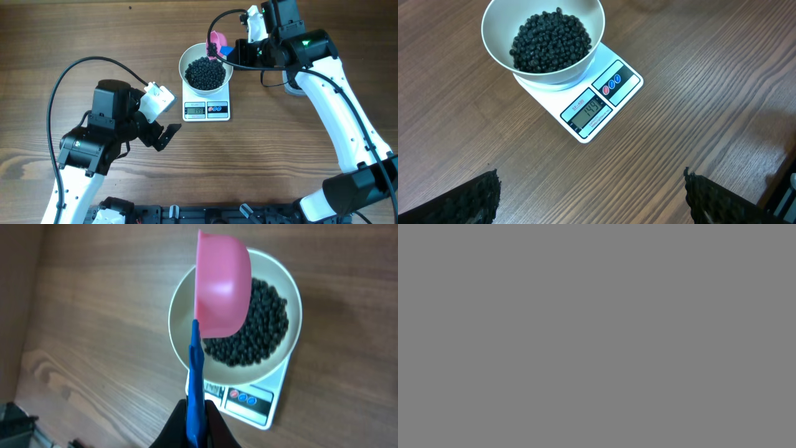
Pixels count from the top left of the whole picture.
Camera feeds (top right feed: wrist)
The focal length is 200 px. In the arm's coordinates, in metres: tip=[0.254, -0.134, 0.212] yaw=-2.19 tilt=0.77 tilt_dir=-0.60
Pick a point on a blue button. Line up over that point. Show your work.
Blue button: at (613, 83)
Spot straight below the gripper: (598, 180)
Offset right in the picture ~ 0.023 m
Offset up in the picture ~ 0.152 m
Picture right, in the arm's axes = (cos(yaw), sin(yaw)) = (cos(-2.19), sin(-2.19)) = (-0.580, -0.814)
Picture up, in the arm's axes = (-sin(yaw), cos(yaw)) = (0.814, -0.580)
Move = offset right * picture right + offset up * picture up = 0.023 * (-0.580, -0.814) + 0.152 * (0.814, -0.580) = (0.110, -0.107) m
New position = tip + move = (0.254, -0.134) + (0.110, -0.107) = (0.364, -0.241) m
Length of the move = sqrt(0.110**2 + (-0.107)**2) = 0.153 m
Lined up before the move (within 0.02 m)? 0.153 >= 0.02, so no
